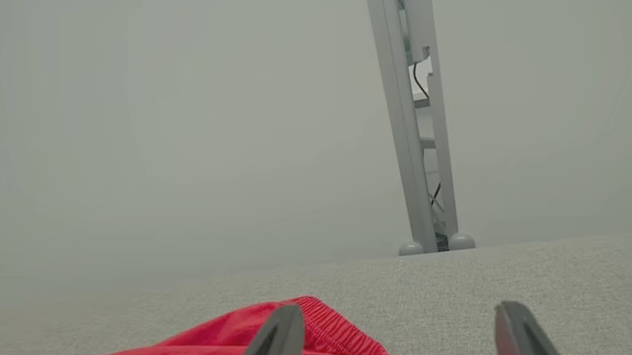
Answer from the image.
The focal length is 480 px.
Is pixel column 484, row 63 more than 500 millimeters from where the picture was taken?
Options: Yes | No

Yes

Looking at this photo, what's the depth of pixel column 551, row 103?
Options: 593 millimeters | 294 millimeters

593 millimeters

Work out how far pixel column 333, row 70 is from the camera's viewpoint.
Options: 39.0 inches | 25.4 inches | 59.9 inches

25.4 inches

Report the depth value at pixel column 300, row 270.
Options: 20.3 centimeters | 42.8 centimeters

42.8 centimeters

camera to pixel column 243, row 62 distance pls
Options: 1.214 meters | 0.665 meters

0.665 meters

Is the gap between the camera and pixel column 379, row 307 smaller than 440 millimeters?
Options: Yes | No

Yes

